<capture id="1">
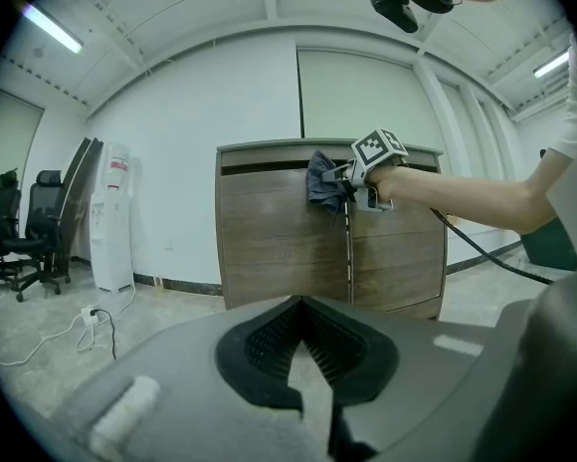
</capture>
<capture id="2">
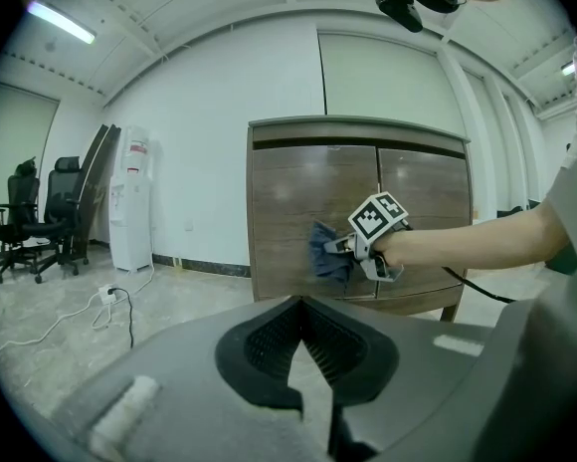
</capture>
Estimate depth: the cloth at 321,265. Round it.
36 cm
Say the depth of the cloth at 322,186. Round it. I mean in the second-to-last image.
37 cm
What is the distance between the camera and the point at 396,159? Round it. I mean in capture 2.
34 cm
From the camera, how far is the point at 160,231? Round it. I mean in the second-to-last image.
100 cm
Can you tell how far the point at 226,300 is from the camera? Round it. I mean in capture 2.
75 cm
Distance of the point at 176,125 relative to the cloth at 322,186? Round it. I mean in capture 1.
143 cm
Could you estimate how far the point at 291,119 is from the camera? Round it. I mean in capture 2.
37 cm
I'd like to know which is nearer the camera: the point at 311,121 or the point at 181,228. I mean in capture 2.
The point at 311,121
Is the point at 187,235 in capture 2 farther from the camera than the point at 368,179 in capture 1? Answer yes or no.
Yes
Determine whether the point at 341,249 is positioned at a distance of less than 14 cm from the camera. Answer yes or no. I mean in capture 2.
No
